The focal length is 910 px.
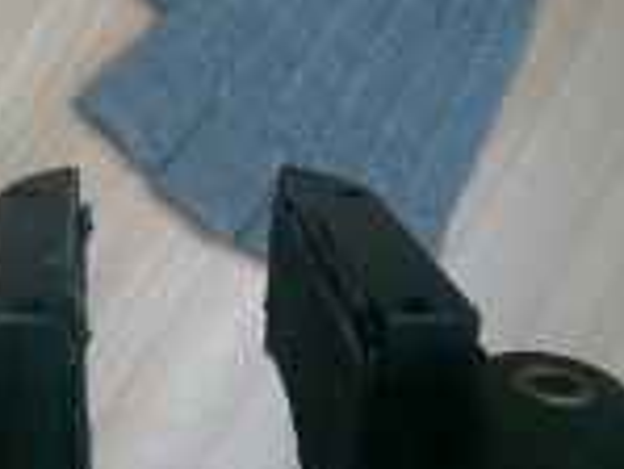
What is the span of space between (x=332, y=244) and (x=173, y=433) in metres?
0.121

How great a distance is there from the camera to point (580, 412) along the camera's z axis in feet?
0.254

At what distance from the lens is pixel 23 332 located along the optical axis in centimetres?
7.7

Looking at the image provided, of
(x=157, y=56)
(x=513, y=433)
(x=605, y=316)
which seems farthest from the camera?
(x=605, y=316)

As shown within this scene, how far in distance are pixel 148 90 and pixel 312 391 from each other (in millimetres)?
132

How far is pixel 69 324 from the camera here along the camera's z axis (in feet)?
0.269

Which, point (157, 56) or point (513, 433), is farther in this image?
point (157, 56)

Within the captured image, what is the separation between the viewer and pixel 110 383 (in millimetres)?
201

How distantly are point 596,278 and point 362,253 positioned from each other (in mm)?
173

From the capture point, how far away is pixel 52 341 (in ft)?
0.256

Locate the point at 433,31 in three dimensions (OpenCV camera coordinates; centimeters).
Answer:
(2.9, -5.1, 24.2)

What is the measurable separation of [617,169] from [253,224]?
103 millimetres

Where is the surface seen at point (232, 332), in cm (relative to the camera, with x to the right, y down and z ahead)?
(-1.9, 2.3, 21.4)

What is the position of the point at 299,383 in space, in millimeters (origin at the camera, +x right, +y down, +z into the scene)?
(-2, 16, 100)

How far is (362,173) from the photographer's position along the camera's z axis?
227mm

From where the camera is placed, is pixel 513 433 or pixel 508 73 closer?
pixel 513 433

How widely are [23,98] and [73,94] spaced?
0.012 meters

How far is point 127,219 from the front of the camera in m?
0.209

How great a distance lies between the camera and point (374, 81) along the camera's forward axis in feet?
0.761

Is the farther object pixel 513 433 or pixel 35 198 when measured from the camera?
pixel 35 198

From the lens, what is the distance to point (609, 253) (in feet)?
0.840

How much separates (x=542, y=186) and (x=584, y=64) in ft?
0.121

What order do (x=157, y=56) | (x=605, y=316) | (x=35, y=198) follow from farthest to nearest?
(x=605, y=316)
(x=157, y=56)
(x=35, y=198)
